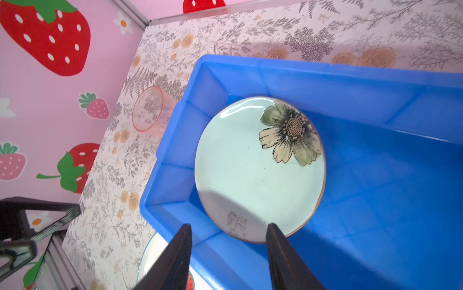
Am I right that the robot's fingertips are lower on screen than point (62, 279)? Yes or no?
No.

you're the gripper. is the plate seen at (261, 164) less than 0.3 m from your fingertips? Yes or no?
Yes.

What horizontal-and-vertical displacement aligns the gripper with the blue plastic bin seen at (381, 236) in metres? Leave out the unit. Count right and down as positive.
[0.176, 0.086]

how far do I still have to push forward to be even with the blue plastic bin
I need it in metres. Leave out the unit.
0.056

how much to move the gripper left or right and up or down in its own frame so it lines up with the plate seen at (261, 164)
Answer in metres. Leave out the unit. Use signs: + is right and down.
[0.051, 0.052]

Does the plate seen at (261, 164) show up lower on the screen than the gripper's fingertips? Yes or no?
No.

